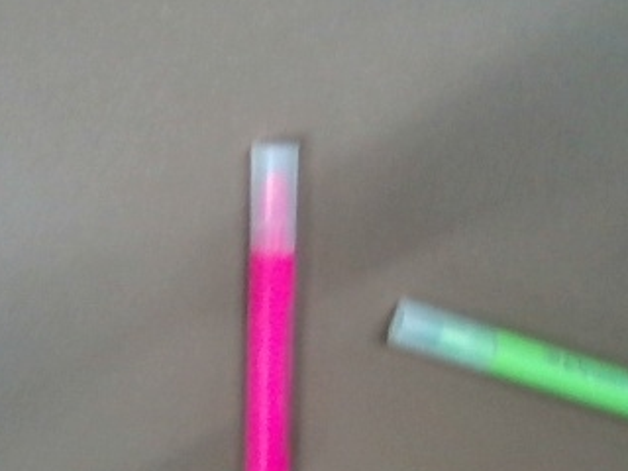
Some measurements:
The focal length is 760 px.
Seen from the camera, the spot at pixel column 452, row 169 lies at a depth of 26.4 centimeters.
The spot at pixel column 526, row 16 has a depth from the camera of 25.7 centimeters.
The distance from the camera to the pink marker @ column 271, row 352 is 26.0 centimeters.
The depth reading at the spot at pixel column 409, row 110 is 25.9 centimeters.
